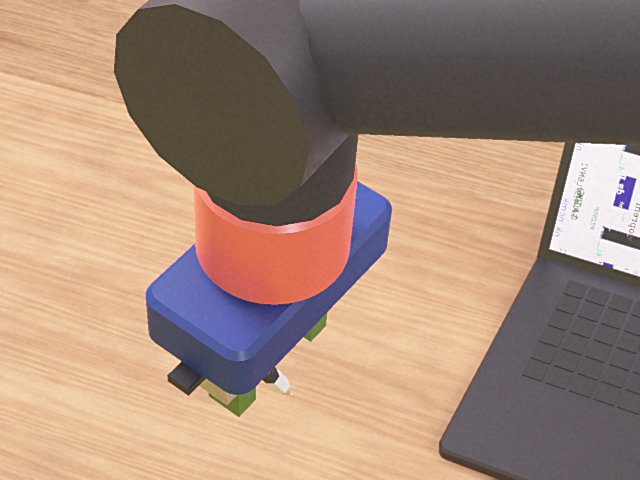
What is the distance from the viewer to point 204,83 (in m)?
0.49

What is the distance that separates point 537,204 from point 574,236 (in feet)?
4.06

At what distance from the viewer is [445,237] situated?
117.4 centimetres

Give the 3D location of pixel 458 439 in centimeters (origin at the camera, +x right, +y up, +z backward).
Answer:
(10.2, -14.7, -100.4)

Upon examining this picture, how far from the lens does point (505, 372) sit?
3.439ft

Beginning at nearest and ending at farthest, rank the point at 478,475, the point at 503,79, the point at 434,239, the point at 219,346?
the point at 503,79, the point at 219,346, the point at 478,475, the point at 434,239

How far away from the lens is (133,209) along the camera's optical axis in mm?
1212

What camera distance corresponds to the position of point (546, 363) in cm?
105.3

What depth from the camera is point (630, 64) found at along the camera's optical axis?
1.325 ft

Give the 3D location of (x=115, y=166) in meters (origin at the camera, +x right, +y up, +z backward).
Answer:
(-0.189, 0.068, -1.255)

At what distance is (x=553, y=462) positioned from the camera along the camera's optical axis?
38.83 inches

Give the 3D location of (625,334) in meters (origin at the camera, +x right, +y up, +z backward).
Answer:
(0.240, -0.074, -1.071)

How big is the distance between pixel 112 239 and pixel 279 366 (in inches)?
8.29

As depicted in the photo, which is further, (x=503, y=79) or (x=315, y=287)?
(x=315, y=287)

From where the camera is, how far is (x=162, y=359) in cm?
108.5

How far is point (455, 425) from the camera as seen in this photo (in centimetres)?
101.3

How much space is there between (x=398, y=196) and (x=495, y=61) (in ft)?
2.57

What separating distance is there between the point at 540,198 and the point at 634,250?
126.2 centimetres

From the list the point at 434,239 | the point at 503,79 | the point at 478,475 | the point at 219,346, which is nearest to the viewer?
the point at 503,79

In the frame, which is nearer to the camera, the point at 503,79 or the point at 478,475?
the point at 503,79

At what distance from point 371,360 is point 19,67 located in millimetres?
1771

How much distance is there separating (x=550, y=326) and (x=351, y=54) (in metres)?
0.66
